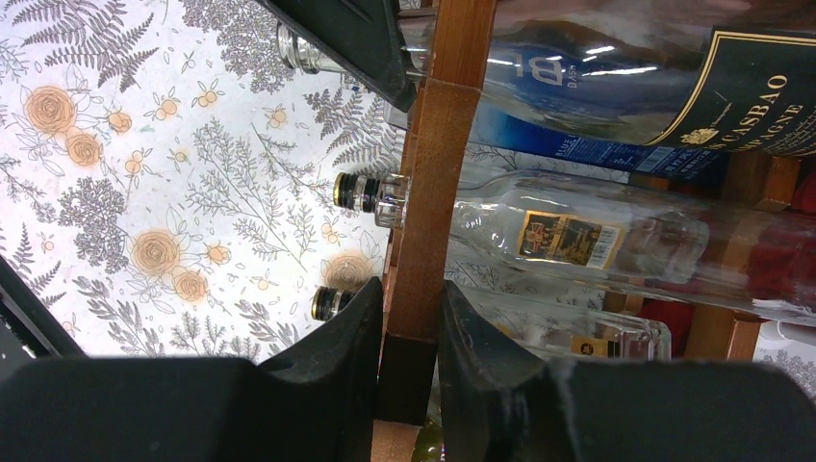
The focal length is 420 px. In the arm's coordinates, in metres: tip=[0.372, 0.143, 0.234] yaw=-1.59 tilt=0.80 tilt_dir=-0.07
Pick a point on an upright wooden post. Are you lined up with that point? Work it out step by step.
Upright wooden post: at (423, 241)
Going straight down, the gripper lands at: (409, 286)
Gap right in the image ≈ 0.004 m
Gap up in the image ≈ 0.018 m
Image right, in the arm's axes = (cos(yaw), sin(yaw)) = (cos(-1.59), sin(-1.59)) = (-0.019, -1.000)
Image up, in the arm's axes = (-sin(yaw), cos(yaw)) = (1.000, -0.019)
Move = gap right · image right + gap up · image up = 0.004 · (-0.019, -1.000) + 0.018 · (1.000, -0.019) = (0.018, -0.004) m
Target = tip + move = (0.372, 0.143) + (0.018, -0.004) = (0.390, 0.139) m
Length of the move = √(0.018² + (-0.004)²) = 0.018 m
Lined up (within 0.02 m)? 0.018 < 0.02, so yes
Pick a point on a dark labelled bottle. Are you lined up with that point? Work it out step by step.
Dark labelled bottle: at (674, 77)
Going straight down, the gripper lands at: (409, 286)
Gap right in the image ≈ 0.118 m
Gap up in the image ≈ 0.084 m
Image right, in the arm's axes = (cos(yaw), sin(yaw)) = (cos(-1.59), sin(-1.59)) = (-0.019, -1.000)
Image up, in the arm's axes = (-sin(yaw), cos(yaw)) = (1.000, -0.019)
Move = gap right · image right + gap up · image up = 0.118 · (-0.019, -1.000) + 0.084 · (1.000, -0.019) = (0.082, -0.120) m
Target = tip + move = (0.372, 0.143) + (0.082, -0.120) = (0.454, 0.023) m
Length of the move = √(0.082² + (-0.120)²) = 0.145 m
Lined up (within 0.02 m)? 0.145 ≥ 0.02, so no
